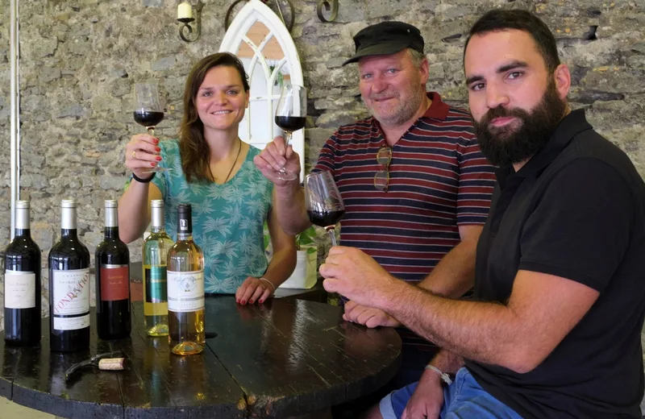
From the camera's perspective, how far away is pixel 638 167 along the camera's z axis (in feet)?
8.53

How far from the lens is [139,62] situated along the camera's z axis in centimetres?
491

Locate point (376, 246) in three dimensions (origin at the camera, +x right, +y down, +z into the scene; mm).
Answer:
(197, 135, 2199)

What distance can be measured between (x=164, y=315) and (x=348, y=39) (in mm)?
2426

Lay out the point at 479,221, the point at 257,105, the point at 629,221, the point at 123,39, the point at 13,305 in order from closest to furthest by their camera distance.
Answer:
the point at 629,221
the point at 13,305
the point at 479,221
the point at 257,105
the point at 123,39

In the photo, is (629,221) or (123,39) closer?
(629,221)

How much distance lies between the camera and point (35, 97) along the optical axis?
5.61m

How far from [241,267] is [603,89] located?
176 centimetres

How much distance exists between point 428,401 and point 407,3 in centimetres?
236

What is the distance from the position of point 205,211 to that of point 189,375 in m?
1.01

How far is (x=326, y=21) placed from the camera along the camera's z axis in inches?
146

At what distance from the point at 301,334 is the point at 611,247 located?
840 mm

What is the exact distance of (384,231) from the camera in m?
2.19

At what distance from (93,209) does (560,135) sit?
467 cm

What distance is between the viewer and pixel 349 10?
3.63 metres

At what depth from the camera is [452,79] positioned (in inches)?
127

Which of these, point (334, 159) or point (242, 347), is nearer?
point (242, 347)

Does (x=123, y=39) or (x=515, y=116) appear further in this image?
(x=123, y=39)

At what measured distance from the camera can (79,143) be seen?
5.40 metres

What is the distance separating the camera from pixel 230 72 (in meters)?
2.40

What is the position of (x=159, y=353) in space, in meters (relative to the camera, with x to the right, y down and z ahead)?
(-0.41, 0.36, 1.52)

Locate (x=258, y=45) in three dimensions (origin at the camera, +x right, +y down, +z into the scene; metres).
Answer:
(-0.43, -1.10, 4.09)

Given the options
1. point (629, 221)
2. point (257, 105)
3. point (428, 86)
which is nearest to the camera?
point (629, 221)
